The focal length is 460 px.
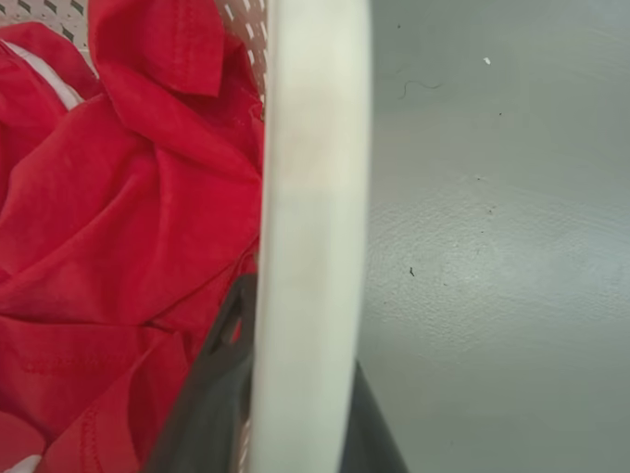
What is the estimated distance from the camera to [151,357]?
0.491 feet

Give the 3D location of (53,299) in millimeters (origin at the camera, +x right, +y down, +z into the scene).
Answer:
(-84, 20, 143)

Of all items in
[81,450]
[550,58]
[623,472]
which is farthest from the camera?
[550,58]

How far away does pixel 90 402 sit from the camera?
0.475 feet

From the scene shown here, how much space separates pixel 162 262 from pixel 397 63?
13.9cm

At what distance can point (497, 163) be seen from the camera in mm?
208

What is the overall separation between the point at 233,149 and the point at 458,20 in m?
0.129

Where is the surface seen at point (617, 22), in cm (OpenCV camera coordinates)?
(13.3, -9.3, 21.2)

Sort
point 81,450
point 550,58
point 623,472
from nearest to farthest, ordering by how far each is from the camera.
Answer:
1. point 81,450
2. point 623,472
3. point 550,58

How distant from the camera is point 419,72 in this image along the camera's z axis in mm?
216

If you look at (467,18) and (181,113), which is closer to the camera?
(181,113)

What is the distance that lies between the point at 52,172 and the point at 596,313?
0.701ft

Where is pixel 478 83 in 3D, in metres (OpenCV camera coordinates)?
(0.073, -0.067, 0.214)

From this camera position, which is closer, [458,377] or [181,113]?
[181,113]

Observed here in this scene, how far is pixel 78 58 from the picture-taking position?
181mm

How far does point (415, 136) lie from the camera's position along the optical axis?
21.2 centimetres

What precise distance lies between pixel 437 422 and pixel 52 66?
0.208 meters

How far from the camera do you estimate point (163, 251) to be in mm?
158

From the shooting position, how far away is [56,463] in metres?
0.138

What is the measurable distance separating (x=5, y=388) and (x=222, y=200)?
95 mm

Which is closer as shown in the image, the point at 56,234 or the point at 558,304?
the point at 56,234

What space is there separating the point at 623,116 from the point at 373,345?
14.5cm

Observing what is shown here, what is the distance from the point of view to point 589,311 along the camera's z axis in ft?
0.636
